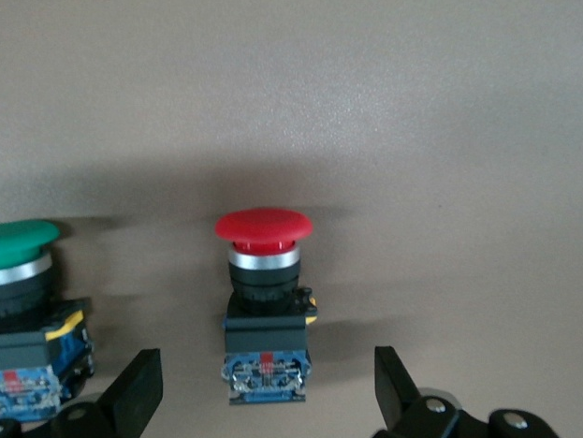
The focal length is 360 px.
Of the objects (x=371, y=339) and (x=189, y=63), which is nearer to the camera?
(x=189, y=63)

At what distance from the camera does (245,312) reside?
150mm

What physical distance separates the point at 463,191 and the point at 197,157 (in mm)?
120

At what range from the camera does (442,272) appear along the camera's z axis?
172 millimetres

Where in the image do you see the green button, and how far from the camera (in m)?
(19, 305), 0.142 m

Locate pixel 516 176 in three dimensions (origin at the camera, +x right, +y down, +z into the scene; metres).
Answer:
(0.103, -0.020, 0.165)

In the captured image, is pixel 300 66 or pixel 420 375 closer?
pixel 300 66

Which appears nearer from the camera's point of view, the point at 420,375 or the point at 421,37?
the point at 421,37

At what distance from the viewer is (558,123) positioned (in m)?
0.161

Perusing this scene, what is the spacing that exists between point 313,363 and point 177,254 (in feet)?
0.279

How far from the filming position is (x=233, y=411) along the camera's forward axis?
0.180 meters

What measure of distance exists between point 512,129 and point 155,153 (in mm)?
157

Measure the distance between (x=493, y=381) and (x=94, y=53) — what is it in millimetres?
240

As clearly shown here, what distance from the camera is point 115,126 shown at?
0.151m

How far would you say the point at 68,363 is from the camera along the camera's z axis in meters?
0.153

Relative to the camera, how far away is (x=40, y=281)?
0.479 ft

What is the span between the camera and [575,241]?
0.566 feet

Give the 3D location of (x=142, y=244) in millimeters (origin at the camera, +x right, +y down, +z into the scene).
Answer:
(-66, 12, 161)
